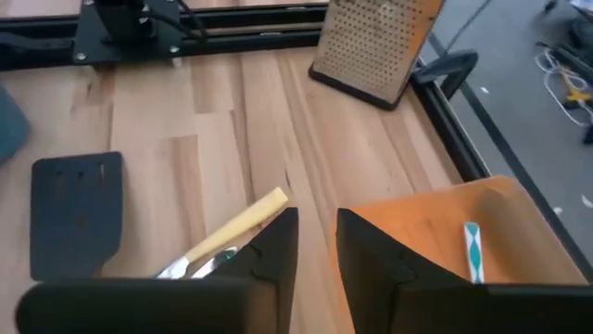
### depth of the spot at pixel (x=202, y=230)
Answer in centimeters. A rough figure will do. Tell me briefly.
I'd estimate 29 cm.

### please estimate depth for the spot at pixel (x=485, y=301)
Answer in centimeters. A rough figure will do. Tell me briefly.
4 cm or so.

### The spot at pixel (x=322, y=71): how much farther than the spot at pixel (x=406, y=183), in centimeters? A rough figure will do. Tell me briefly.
That's about 6 cm.

